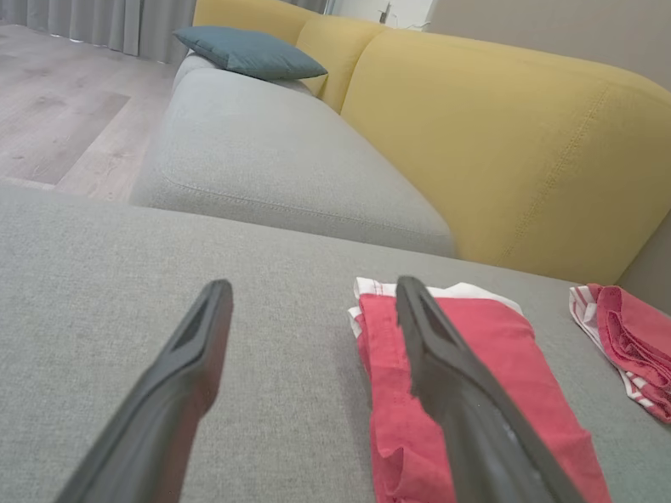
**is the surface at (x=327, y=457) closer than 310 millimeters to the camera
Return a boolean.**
true

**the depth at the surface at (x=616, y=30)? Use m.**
0.952 meters

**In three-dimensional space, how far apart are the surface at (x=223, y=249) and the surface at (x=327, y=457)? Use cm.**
21.9 centimeters

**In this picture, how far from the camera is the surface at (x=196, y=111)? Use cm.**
86.7 centimeters

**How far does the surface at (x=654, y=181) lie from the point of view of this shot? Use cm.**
70.7 centimeters

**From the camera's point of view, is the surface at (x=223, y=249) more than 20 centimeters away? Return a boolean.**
true

